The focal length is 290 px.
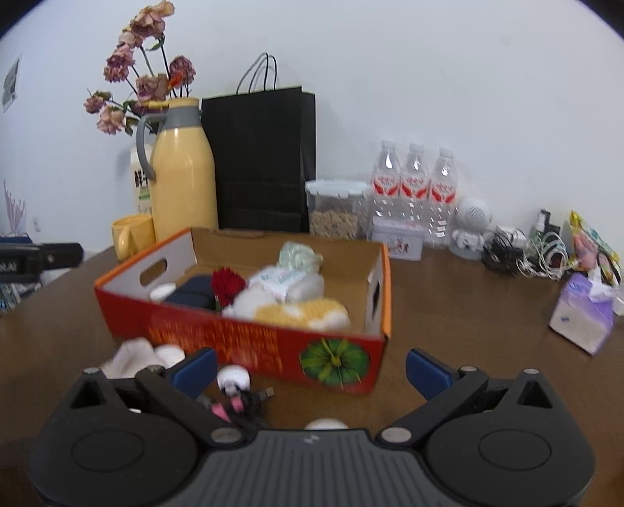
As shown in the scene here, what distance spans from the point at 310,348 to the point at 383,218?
0.419m

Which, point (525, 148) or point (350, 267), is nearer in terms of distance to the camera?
point (350, 267)

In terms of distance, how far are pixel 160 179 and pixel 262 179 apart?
0.696ft

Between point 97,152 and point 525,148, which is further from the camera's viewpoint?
point 97,152

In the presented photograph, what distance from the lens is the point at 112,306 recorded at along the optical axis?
0.900 ft

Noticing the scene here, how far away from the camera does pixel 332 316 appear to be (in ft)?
0.897

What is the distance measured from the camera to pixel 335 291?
1.395ft

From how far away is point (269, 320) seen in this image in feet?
0.859

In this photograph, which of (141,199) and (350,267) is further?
(141,199)

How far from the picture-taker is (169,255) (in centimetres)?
42.0

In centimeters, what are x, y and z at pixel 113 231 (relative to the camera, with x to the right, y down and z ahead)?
(-41.0, -10.2, 48.7)

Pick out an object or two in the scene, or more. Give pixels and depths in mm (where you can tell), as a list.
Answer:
- small white charger [233,378]: 252 mm
- white cloth [133,357]: 245 mm
- tissue pack [585,312]

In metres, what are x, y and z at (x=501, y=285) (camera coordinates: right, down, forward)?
(0.354, 0.009, 0.463)

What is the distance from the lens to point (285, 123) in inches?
20.11

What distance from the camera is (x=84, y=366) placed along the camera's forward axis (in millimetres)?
250

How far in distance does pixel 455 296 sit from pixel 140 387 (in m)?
0.450

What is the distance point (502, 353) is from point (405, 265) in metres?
0.267

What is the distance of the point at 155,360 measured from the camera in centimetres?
24.8
